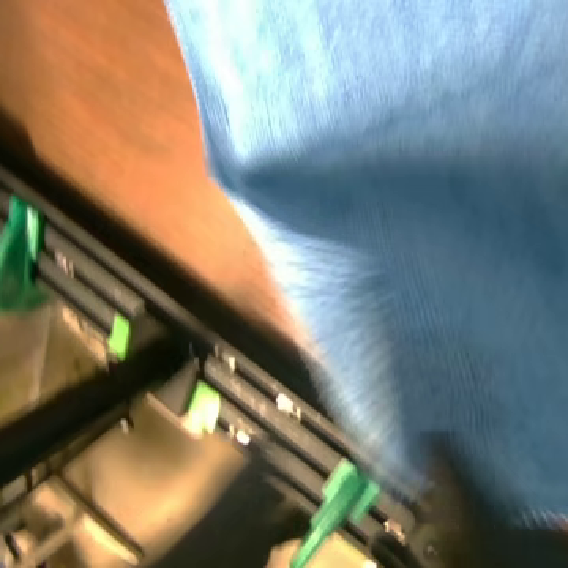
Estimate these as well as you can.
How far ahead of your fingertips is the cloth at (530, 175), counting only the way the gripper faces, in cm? 10.4 cm in the pointing direction.
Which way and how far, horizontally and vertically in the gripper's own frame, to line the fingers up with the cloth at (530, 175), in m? It's 0.066 m to the right and 0.031 m up in the gripper's frame.
